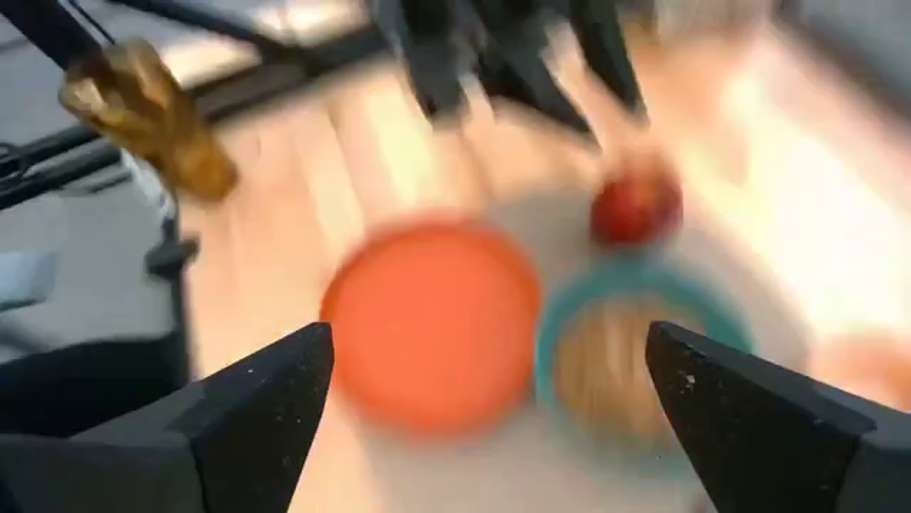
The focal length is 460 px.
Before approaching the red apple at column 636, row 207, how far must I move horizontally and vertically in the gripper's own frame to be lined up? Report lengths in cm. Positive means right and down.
(13.5, 3.3)
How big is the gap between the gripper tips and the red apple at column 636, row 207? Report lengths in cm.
29.2
